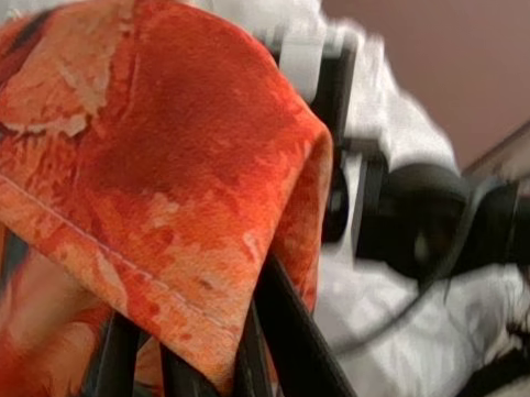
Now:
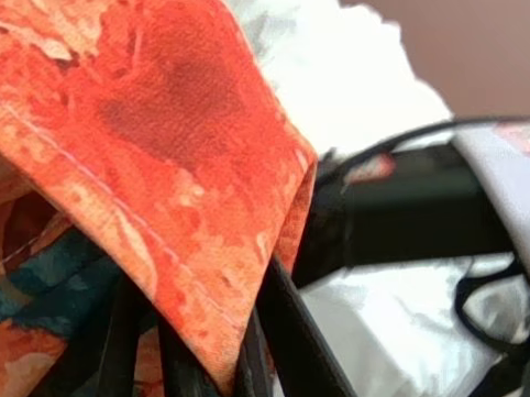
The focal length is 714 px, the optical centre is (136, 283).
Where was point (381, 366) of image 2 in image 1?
[367, 368]
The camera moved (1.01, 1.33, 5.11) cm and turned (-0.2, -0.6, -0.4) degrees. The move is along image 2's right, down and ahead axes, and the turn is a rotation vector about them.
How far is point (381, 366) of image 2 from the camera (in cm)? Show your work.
Same point in image 1: (367, 368)
Lens distortion: small
Without the rotation = (367, 368) rotated by (0.2, 0.6, 0.4) degrees = (375, 367)
Shift in x = 375 - 381 = -6 px, too small to triangulate
Estimated depth ≈ 110.0 cm
